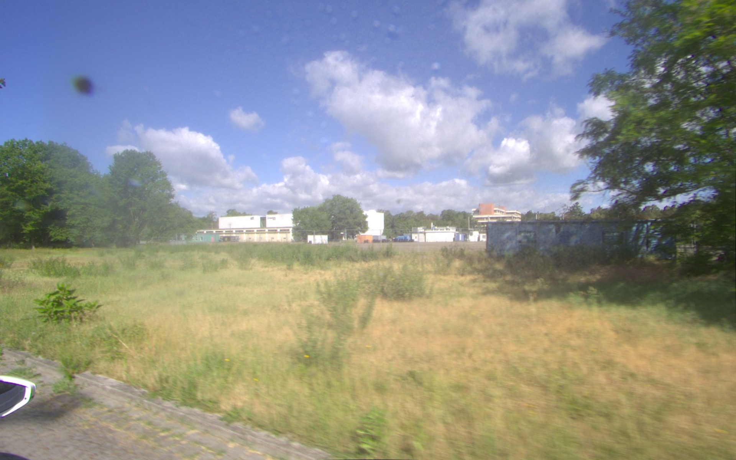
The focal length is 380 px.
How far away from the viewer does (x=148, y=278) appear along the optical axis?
12747 mm

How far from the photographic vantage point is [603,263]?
12012 millimetres

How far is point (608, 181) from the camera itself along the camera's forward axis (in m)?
10.4

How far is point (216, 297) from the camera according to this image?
8963mm

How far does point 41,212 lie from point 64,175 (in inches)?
221

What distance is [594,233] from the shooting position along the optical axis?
14549mm

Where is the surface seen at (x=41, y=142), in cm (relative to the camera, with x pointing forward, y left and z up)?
(6492, 5647, 1570)

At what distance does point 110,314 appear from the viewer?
21.7 ft

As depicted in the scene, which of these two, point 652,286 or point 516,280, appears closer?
point 652,286

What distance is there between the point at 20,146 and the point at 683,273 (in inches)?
3416

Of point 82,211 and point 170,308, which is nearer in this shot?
point 170,308

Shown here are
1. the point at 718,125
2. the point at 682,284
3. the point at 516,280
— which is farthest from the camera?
the point at 516,280

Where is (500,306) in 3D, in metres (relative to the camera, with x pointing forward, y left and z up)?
(7.07, -2.49, -1.26)

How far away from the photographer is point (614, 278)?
9209 millimetres

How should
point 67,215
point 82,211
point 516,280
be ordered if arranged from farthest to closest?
point 67,215 > point 82,211 > point 516,280

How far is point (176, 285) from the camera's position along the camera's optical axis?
37.8ft

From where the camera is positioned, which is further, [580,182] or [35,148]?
[35,148]

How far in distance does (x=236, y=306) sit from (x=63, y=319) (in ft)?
8.98

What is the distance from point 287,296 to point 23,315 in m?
4.73

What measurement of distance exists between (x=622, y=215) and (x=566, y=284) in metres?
4.18

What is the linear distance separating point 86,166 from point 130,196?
30.2 metres

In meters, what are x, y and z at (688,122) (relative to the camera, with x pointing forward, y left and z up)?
(6.23, -5.30, 1.82)

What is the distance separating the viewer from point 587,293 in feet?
25.3
